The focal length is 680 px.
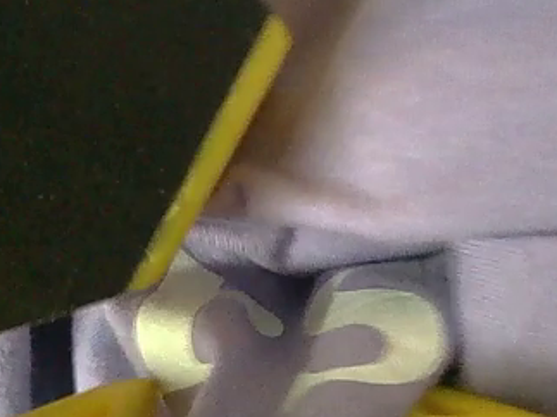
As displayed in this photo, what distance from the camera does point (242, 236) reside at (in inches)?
3.91

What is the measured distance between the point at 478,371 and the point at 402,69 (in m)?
0.041

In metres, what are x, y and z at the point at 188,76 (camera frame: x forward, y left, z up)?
(0.066, 0.009, 0.013)

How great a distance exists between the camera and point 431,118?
0.304ft

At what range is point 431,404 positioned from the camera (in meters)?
0.084

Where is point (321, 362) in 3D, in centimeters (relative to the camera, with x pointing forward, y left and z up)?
(8.4, -0.5, -1.9)

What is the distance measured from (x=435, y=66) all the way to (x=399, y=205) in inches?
0.79

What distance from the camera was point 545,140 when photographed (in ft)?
0.298

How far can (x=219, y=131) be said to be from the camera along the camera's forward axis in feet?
0.244

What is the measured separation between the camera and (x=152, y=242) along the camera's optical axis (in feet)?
0.254

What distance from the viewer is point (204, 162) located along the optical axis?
75 millimetres

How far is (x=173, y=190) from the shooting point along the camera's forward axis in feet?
0.245

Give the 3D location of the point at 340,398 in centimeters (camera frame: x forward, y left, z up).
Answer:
(8.0, -0.7, -2.2)

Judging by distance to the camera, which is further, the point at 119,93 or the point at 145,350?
the point at 145,350

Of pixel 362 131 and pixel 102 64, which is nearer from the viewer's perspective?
pixel 102 64

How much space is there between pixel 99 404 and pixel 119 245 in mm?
22

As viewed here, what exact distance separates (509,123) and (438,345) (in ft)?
0.102

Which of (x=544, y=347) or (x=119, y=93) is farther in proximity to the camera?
(x=544, y=347)

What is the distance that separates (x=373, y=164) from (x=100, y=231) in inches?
1.61

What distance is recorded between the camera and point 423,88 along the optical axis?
9.3 centimetres
